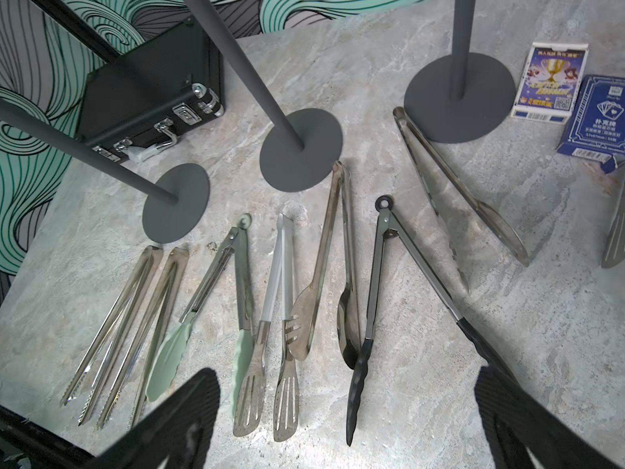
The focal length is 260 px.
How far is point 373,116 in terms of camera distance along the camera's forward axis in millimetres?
390

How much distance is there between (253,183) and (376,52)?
0.953 feet

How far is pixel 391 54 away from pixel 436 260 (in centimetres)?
33.1

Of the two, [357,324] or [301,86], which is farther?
[301,86]

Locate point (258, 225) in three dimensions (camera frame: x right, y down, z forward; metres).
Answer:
(-0.078, -0.013, 0.406)

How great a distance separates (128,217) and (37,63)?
0.444 m

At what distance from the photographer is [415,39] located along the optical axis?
410 millimetres

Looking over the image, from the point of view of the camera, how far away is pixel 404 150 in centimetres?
35.2

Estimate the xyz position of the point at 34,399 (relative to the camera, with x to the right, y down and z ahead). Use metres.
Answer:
(-0.426, 0.238, 0.464)

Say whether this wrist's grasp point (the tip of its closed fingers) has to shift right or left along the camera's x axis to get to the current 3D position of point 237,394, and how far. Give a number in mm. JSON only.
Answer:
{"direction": "left", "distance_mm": 95}

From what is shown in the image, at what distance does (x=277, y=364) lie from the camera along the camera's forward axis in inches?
13.10

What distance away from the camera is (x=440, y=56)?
382mm

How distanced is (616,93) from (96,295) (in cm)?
77.4

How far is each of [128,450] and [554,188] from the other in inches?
15.17

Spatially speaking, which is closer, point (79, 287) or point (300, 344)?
point (300, 344)

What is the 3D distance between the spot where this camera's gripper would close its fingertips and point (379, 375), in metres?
0.219

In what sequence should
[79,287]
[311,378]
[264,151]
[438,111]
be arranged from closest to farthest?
[311,378], [438,111], [264,151], [79,287]

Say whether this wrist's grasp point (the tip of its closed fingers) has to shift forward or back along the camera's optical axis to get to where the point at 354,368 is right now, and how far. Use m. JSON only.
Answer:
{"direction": "forward", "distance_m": 0.174}

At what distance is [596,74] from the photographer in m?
0.285

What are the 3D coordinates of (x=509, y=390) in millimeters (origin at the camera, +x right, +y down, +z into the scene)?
(59, 44, 73)

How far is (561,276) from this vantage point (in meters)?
0.241

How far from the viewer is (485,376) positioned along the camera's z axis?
8.5cm

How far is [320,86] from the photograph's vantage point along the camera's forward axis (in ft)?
1.491

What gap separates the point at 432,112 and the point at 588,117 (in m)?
0.171

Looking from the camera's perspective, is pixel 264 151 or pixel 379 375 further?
pixel 264 151

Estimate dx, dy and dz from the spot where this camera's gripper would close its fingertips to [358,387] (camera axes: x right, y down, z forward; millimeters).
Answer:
(37, 96, 173)

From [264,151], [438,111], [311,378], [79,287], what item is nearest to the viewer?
[311,378]
